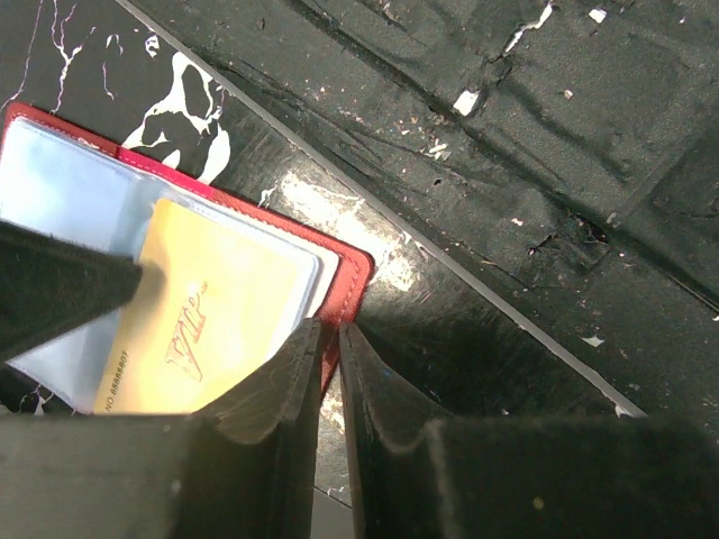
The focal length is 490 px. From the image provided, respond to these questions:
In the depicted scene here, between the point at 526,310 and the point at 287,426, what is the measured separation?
101mm

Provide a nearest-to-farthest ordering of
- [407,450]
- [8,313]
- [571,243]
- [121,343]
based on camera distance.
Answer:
[407,450], [8,313], [571,243], [121,343]

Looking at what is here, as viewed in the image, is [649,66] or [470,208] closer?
[649,66]

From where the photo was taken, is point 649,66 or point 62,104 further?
point 62,104

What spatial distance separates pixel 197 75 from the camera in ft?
0.527

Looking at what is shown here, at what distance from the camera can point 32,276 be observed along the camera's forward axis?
126 mm

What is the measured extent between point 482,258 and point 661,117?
5.9cm

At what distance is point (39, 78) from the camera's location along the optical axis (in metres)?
0.182

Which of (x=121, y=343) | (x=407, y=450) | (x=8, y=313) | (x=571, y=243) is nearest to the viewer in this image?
(x=407, y=450)

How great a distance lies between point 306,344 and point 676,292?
105 mm

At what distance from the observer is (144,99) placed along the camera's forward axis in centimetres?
16.8

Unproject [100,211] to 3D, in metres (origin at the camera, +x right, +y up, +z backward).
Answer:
(-0.091, 0.020, -0.166)

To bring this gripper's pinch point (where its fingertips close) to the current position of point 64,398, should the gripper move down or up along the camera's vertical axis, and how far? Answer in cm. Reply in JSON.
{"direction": "down", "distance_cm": 3.0}

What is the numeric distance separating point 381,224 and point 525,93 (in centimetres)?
5.3

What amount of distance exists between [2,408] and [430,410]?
20.4 centimetres

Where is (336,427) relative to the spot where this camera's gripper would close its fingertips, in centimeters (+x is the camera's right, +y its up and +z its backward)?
(0.2, -3.2, -0.8)

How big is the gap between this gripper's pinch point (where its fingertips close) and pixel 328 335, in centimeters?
0.2

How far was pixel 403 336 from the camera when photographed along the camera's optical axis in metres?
0.147

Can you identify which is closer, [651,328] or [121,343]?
[651,328]

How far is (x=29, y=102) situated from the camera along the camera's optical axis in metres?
0.185

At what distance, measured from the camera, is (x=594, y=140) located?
0.430 feet

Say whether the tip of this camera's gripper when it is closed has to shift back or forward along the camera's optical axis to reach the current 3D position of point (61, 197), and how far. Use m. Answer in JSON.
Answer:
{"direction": "forward", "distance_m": 0.023}

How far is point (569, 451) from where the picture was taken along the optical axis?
0.106 ft

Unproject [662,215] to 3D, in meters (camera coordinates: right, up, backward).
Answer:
(0.078, 0.014, -0.128)

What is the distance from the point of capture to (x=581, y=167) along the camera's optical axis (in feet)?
0.436

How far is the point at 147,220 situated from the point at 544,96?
0.128 meters

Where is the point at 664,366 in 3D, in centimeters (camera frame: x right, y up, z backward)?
(8.8, -2.8, -14.2)
